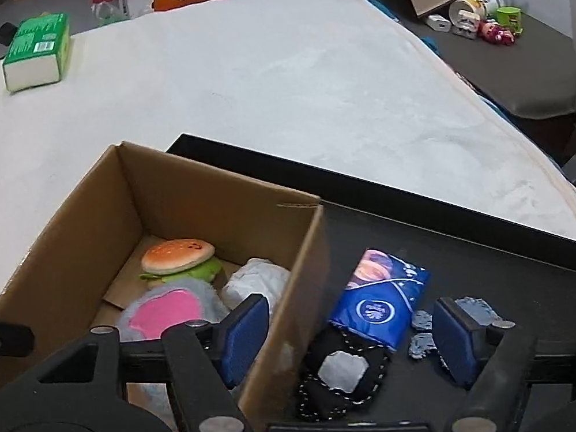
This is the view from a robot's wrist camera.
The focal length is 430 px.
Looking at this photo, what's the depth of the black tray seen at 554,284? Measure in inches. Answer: 12.2 in
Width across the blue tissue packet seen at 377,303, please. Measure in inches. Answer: 1.8 in
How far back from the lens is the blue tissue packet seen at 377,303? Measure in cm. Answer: 26.7 cm
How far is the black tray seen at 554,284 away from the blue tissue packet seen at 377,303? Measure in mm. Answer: 152 mm
